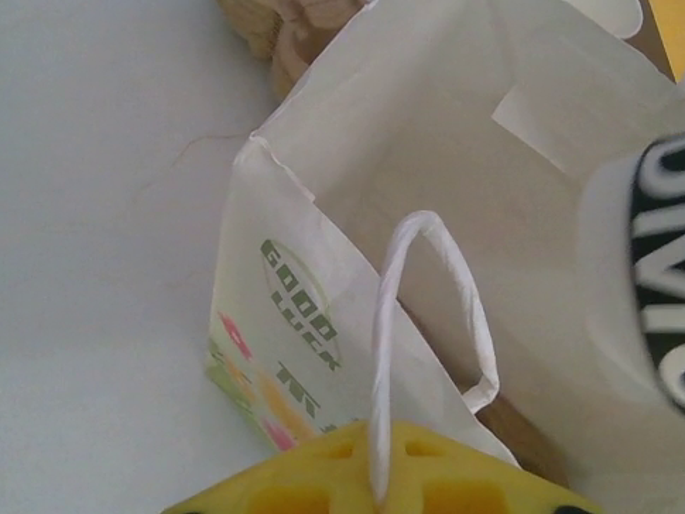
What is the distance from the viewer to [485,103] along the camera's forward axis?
0.657 ft

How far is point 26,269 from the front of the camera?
34.7cm

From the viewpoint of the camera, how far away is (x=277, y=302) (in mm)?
151

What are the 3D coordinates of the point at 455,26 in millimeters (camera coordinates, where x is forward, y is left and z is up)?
(179, -37, 76)

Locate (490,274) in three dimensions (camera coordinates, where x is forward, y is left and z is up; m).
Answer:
(0.270, -0.073, -0.009)

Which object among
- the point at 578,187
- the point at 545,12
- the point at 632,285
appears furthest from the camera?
the point at 578,187

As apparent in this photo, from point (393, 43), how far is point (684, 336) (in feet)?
0.368

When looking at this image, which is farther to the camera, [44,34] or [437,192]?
[44,34]

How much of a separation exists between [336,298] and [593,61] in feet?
0.375

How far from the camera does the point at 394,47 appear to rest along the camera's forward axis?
166 mm

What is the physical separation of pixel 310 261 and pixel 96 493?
0.263 metres

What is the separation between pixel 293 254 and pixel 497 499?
7.0 centimetres

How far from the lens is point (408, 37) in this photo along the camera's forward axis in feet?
0.551

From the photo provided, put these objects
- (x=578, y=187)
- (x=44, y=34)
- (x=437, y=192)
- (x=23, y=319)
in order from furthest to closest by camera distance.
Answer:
(x=44, y=34) > (x=23, y=319) > (x=437, y=192) > (x=578, y=187)

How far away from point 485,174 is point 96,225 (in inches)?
10.28

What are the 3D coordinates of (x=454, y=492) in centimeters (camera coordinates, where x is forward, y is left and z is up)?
(7.2, -1.5, -3.1)

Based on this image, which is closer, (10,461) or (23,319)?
(10,461)

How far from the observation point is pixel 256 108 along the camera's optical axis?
0.435m

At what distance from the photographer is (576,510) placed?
0.207ft

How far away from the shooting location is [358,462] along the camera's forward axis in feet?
0.255

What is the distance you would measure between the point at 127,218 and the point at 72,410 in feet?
0.409

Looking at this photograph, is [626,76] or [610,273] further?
[626,76]

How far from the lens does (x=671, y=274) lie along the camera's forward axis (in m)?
0.102
